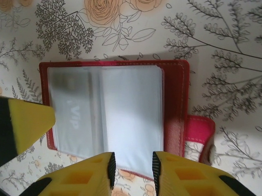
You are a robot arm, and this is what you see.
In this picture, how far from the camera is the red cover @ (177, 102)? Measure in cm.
12.1
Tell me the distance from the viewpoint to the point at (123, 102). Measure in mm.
134
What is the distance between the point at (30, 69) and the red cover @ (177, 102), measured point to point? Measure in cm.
18.0
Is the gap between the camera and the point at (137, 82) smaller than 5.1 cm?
no
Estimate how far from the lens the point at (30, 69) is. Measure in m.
0.196
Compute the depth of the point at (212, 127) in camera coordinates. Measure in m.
0.116
